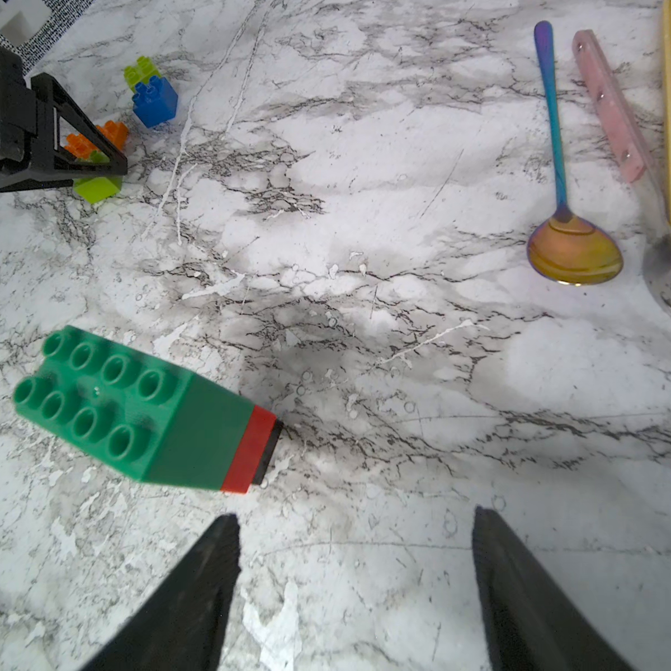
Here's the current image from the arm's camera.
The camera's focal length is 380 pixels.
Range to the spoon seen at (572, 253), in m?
Roughly 0.180 m from the viewpoint.
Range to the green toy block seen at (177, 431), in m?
Roughly 0.113 m from the viewpoint.
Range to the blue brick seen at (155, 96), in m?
Roughly 0.354 m from the viewpoint.
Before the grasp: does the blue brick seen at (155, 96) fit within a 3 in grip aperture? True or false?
True
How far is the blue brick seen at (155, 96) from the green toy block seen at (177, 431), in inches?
Roughly 14.1 in in a straight line.
